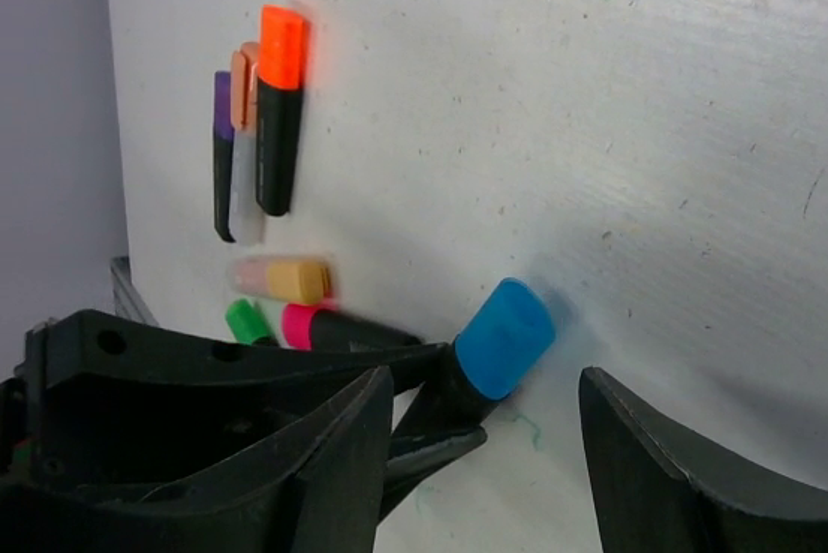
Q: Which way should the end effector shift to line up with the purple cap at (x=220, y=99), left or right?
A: Left
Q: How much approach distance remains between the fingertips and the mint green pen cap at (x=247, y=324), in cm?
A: 13 cm
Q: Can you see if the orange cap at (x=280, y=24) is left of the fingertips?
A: Yes
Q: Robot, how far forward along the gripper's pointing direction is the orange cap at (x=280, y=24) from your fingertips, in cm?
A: 18 cm
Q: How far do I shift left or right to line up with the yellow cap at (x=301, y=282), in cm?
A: 9 cm to the left
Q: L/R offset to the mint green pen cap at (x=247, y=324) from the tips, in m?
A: 0.15 m to the left
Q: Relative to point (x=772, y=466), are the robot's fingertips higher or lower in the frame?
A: Higher
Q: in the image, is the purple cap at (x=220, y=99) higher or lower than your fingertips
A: Higher
